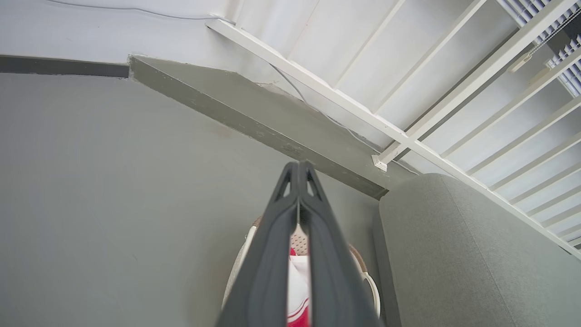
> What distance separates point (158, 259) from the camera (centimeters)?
43.5
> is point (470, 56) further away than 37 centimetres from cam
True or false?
true
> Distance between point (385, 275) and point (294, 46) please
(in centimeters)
74.5
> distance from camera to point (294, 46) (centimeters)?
73.0
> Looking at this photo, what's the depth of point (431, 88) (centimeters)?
99.5
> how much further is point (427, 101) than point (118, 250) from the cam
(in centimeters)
62.3
